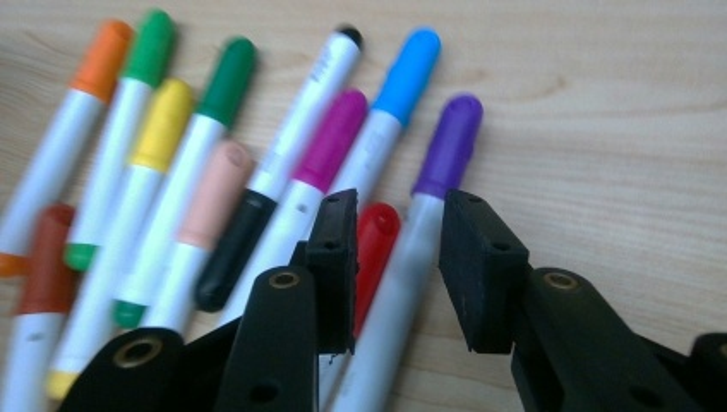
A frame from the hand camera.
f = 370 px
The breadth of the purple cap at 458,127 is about 0.015 meters.
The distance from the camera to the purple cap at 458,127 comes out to 0.142 meters.
